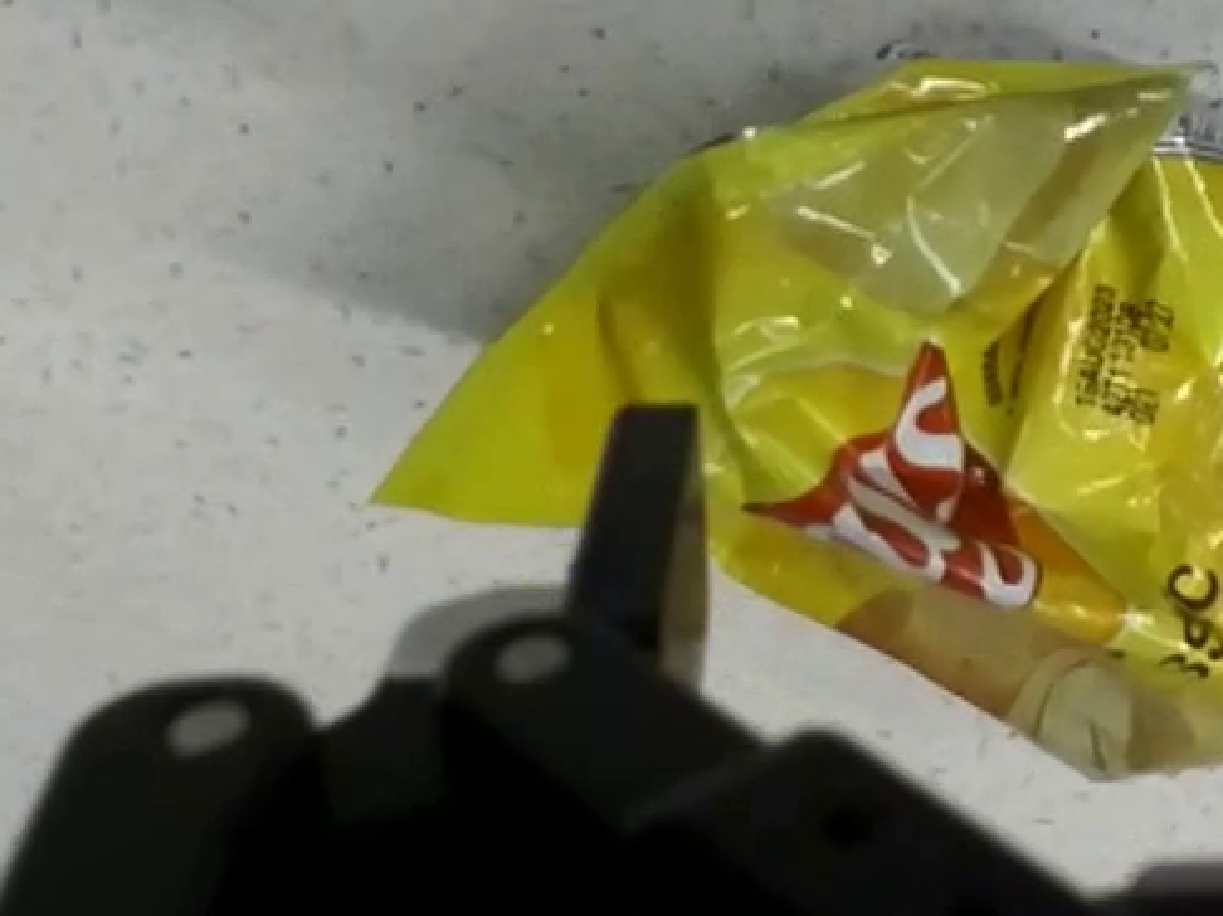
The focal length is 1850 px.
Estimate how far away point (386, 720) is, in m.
0.118
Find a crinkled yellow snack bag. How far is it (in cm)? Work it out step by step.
Location: (1108, 411)
Endpoints: (923, 674), (1156, 67)
Apparent size = sqrt((1156 - 923)^2 + (674 - 67)^2) = 650 px
True size ≈ 9.6 cm
Depth = focal length * true size / apparent size = 1850 * 9.6 / 650 = 27.3 cm
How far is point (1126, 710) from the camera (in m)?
0.280
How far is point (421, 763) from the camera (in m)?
0.114
